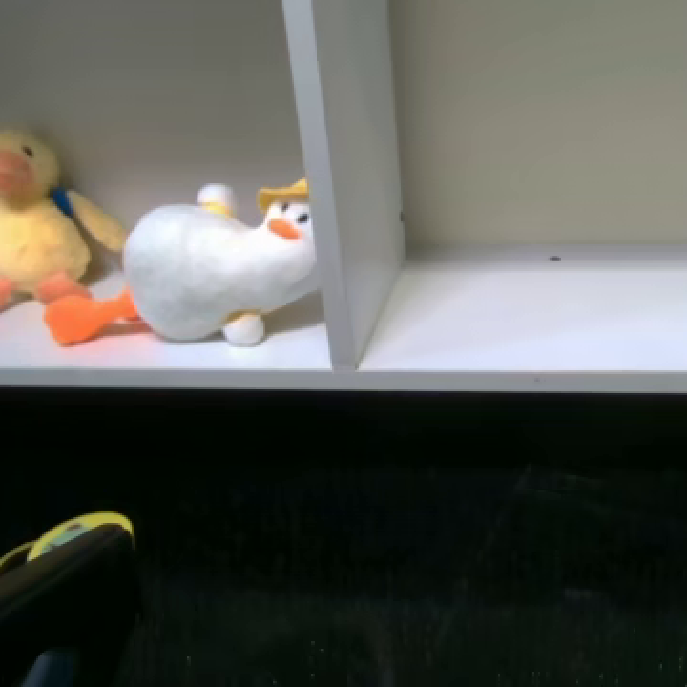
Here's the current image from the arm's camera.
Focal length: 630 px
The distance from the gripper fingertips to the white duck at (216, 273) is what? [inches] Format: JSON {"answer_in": 10.7}
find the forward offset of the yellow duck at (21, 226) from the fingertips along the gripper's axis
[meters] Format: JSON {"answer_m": 0.320}
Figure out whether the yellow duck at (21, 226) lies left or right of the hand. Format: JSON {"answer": "left"}
